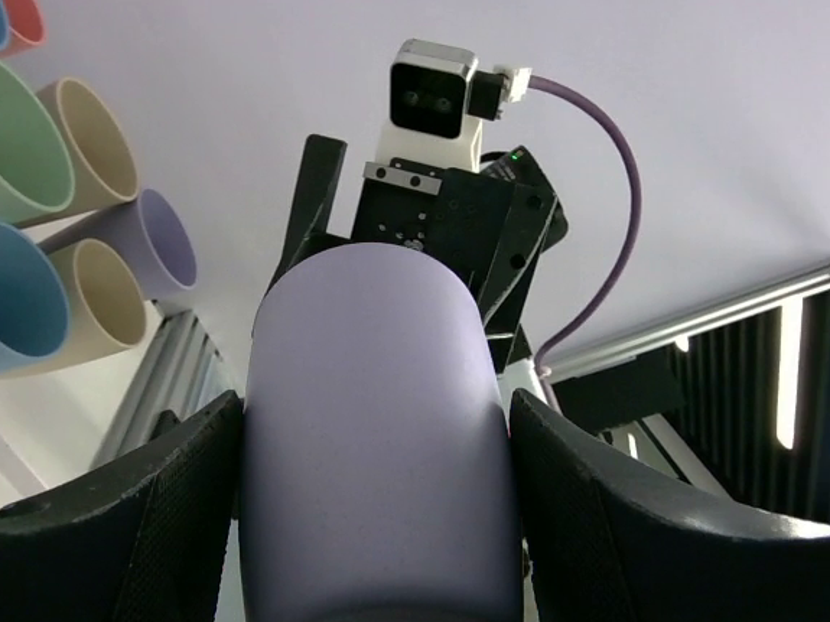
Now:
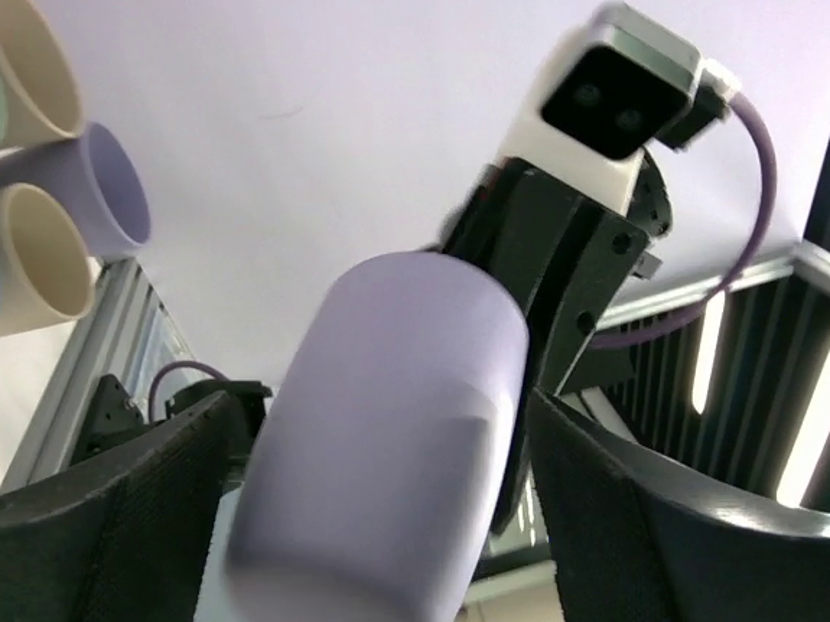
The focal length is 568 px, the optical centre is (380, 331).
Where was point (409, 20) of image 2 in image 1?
hidden
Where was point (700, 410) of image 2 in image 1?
[789, 446]
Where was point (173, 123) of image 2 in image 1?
[220, 188]
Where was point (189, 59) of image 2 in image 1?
[231, 132]
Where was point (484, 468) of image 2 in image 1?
moved
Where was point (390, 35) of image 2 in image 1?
hidden
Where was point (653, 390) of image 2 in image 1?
[733, 427]
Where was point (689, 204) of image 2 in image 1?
[714, 223]
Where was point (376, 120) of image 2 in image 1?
hidden
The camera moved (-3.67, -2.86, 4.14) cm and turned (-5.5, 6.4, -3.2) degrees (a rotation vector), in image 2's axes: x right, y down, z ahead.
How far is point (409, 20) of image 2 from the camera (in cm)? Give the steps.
In image 1: hidden, so can't triangulate
Estimated depth ≈ 58.3 cm
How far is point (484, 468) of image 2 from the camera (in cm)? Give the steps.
In image 1: it moved, so can't triangulate
Estimated depth ≈ 13.8 cm
